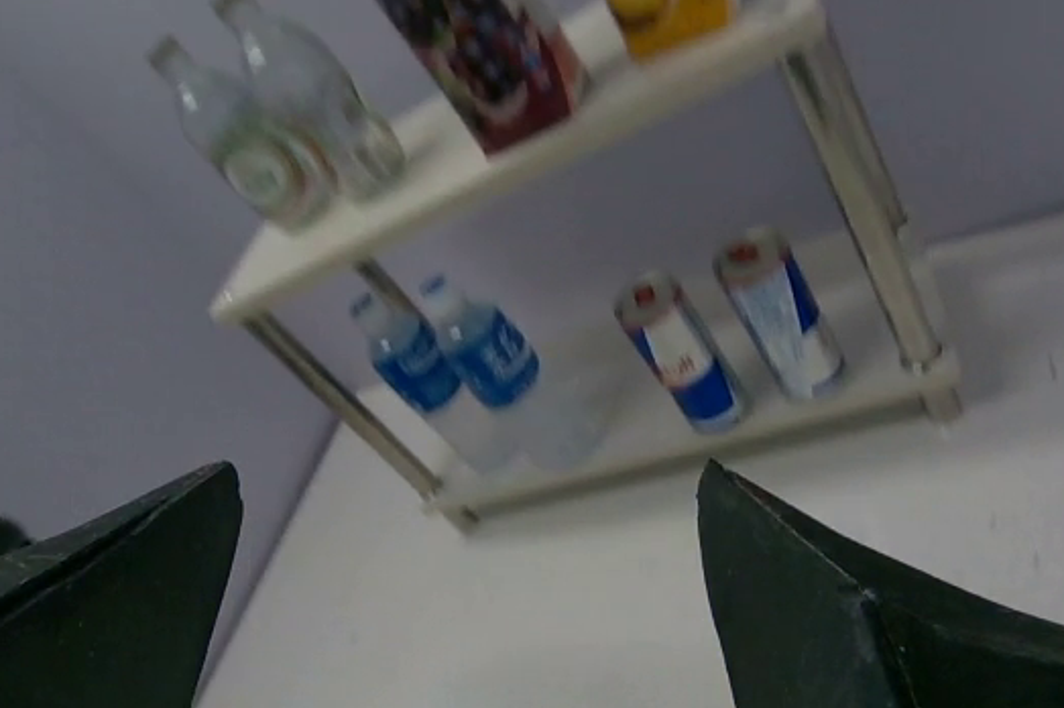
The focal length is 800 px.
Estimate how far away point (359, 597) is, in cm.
87.2
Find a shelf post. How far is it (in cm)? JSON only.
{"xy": [816, 76], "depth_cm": 43.2}
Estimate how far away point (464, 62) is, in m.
0.464
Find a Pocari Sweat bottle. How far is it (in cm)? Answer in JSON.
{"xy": [409, 361], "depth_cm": 69.1}
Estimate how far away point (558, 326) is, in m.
0.941
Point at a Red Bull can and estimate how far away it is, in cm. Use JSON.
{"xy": [668, 334], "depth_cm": 57.2}
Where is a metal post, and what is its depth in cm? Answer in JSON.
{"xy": [342, 401], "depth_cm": 72.8}
